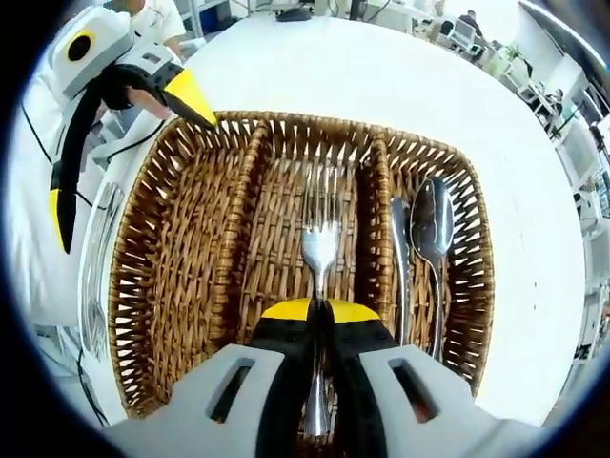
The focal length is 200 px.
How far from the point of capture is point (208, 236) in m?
0.190

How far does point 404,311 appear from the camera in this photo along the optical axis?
160 mm

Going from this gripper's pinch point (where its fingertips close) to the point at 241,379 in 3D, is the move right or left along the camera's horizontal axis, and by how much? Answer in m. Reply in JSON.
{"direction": "left", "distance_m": 0.035}

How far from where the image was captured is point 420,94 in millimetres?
372

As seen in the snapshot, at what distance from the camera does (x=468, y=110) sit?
0.380 m

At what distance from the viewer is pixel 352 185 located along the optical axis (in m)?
0.208

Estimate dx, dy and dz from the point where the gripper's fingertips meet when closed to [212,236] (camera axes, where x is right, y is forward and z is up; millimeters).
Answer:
(-120, 63, 33)

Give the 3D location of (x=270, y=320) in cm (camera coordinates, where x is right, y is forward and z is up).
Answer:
(-2.1, 8.1, -4.7)

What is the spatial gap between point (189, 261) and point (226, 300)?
0.257 ft

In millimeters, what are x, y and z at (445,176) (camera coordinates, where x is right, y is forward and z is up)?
(155, 204, 46)

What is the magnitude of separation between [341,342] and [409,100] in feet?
1.478

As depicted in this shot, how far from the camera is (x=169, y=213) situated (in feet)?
0.645

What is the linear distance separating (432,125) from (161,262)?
47.8 cm

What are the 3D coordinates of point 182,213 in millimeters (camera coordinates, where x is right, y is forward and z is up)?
(-155, 199, 2)

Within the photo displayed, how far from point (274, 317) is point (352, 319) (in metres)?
0.036

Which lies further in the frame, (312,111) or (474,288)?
(312,111)

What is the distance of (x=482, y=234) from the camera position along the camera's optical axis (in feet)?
0.511

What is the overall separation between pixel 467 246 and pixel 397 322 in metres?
0.112

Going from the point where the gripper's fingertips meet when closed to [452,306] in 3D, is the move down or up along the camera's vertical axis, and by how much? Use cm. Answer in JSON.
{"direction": "down", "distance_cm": 4.5}

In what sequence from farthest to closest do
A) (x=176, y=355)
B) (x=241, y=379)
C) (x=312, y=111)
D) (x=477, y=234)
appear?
(x=312, y=111) → (x=477, y=234) → (x=176, y=355) → (x=241, y=379)

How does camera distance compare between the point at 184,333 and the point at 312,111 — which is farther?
the point at 312,111

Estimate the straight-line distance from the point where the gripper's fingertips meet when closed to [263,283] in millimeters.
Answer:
74

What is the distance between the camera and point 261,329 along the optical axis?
73mm

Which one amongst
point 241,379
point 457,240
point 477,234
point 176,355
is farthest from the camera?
point 457,240

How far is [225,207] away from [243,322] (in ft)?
0.392

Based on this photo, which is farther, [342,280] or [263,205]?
[263,205]

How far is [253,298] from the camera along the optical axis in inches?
6.50
